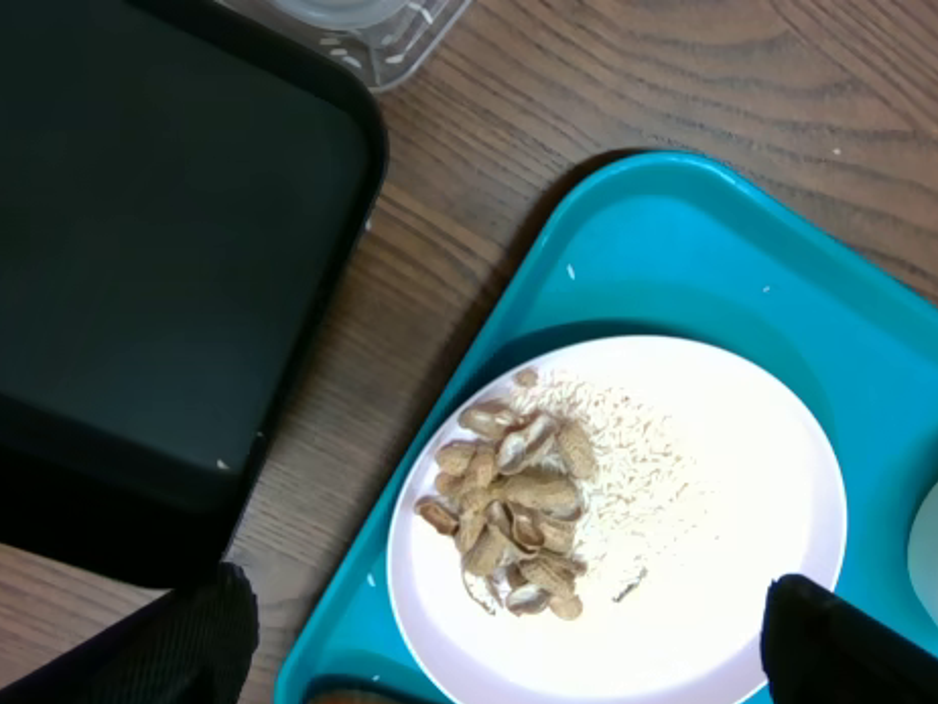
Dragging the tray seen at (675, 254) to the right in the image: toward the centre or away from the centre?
away from the centre
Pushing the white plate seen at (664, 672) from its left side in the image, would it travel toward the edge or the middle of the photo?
the edge
